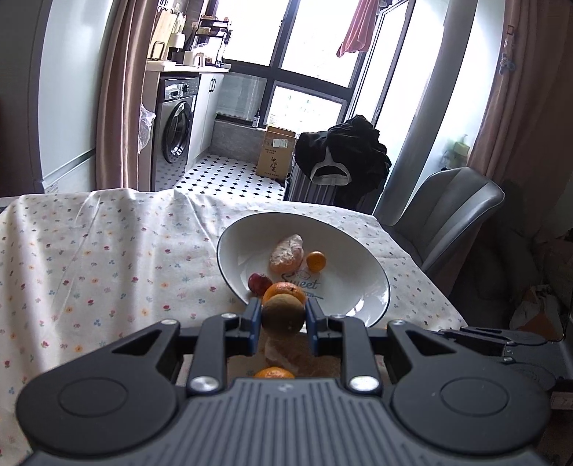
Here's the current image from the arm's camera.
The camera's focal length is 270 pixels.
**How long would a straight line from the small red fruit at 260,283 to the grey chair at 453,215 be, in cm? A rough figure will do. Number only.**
100

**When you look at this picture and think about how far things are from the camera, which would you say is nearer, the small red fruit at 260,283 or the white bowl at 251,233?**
small red fruit

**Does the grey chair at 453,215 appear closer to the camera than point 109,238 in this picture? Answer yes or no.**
No

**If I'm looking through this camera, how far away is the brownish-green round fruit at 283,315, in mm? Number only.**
129

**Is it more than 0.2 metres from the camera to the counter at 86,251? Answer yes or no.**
Yes

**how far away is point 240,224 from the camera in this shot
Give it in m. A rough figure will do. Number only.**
0.33

